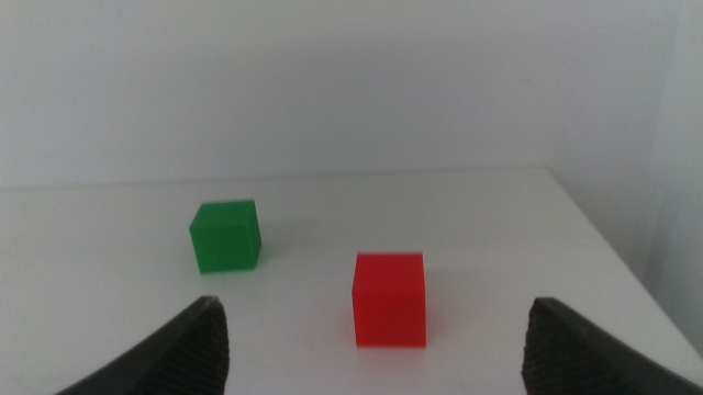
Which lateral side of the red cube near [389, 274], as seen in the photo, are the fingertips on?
Left

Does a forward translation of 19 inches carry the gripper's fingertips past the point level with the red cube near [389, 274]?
Yes

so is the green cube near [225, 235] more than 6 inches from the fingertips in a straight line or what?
Yes

